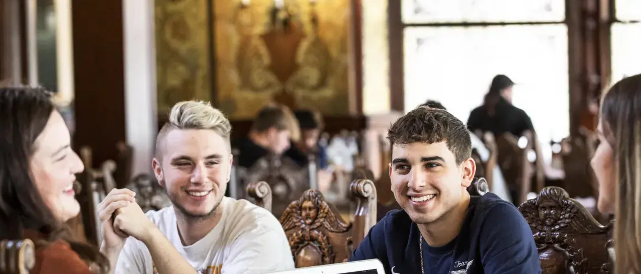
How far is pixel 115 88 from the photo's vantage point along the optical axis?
5.66 m

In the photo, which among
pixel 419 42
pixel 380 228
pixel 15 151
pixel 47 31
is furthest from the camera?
pixel 47 31

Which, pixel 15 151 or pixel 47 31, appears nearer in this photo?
pixel 15 151

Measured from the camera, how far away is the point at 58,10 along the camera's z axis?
11567 millimetres

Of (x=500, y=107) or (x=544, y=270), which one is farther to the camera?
(x=500, y=107)

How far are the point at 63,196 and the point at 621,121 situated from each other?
1.01m

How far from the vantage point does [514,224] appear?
1872mm

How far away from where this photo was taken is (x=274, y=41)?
9.52 m

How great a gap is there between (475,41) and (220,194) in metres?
7.69

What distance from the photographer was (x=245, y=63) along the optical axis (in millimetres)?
9598

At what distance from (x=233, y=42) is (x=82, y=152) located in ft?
14.0

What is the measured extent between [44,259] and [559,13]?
28.8ft

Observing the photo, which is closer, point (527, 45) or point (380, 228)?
point (380, 228)

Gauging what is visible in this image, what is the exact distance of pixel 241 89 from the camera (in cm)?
962

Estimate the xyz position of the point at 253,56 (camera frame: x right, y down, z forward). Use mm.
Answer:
(-719, -861, 9592)

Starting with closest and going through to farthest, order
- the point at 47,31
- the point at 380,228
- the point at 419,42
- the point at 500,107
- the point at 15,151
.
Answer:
the point at 15,151
the point at 380,228
the point at 500,107
the point at 419,42
the point at 47,31

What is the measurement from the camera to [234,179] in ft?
14.4

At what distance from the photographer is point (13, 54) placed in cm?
666

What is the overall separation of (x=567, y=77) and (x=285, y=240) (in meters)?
7.95

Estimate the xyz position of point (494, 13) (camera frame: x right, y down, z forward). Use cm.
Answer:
(184, -130, 950)

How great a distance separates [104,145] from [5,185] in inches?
170

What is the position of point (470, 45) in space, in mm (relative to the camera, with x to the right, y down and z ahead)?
(1595, -978, 9551)

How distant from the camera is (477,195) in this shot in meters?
2.15
